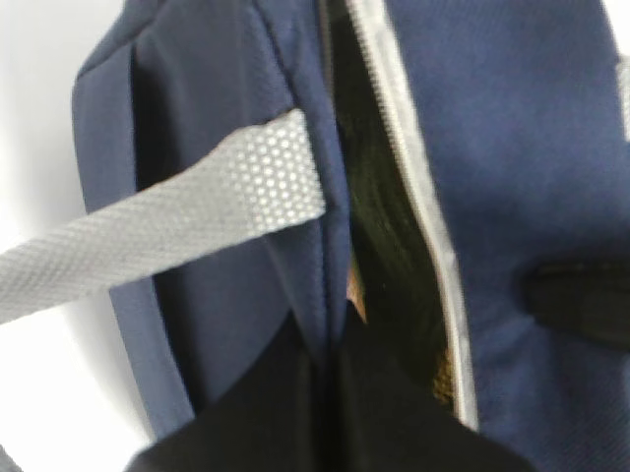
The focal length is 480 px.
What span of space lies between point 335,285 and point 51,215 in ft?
0.69

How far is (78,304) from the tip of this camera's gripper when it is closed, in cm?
18.3

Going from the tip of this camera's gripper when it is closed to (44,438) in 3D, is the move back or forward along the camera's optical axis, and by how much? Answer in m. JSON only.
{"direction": "forward", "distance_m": 0.117}

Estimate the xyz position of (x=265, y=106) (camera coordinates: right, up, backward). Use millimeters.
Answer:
(-9, 21, -90)

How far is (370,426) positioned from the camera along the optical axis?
2.61 inches

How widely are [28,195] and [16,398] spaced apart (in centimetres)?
9.9

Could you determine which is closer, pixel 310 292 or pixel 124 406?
pixel 310 292

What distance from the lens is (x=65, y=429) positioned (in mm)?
243

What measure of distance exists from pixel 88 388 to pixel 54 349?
2.7 cm

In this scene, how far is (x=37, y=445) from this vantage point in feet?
0.77

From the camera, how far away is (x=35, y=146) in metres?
0.25

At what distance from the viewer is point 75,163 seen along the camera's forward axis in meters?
0.26

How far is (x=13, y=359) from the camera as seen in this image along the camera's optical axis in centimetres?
23.4

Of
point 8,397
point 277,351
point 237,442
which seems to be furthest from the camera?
point 8,397

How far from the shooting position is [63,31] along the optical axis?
265 mm

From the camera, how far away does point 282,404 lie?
2.83 inches

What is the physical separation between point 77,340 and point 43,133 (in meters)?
0.11

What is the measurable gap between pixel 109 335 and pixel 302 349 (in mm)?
203

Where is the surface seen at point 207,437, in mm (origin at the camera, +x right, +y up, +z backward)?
(-14, -28, -62)

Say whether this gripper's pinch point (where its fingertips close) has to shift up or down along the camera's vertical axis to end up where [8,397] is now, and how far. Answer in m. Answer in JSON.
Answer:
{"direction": "down", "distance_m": 0.052}

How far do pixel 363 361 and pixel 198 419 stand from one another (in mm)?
32

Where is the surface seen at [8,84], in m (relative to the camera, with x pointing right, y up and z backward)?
(-0.155, 0.069, -0.247)

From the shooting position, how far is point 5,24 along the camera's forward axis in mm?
250

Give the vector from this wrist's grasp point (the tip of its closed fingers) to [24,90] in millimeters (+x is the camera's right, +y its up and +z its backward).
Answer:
(-152, 98, -130)

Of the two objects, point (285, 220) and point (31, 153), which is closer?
point (285, 220)

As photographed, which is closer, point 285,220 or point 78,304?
point 285,220

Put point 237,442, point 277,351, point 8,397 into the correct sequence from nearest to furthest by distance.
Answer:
point 237,442
point 277,351
point 8,397
